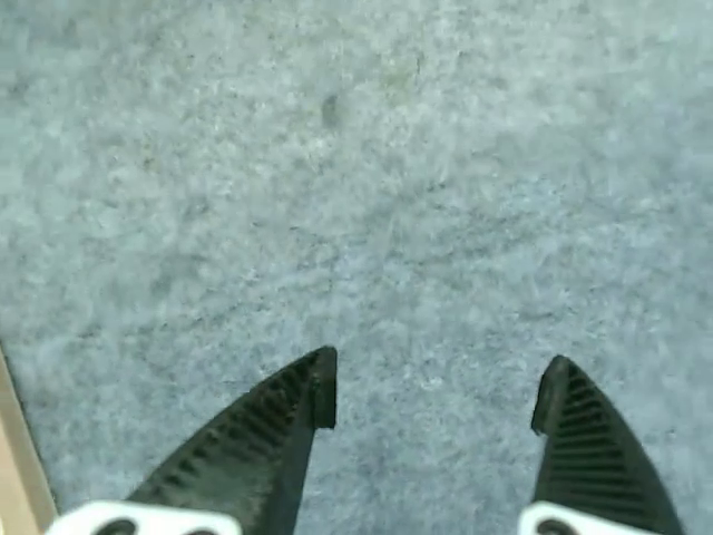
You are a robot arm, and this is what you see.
### Can you tell how far the surface at 199,339 is from the camera?
14.8 centimeters.

### Depth estimate for the surface at 481,429, please.
13.9 centimeters.

### what depth is the surface at 419,303 at
14.3 centimeters.

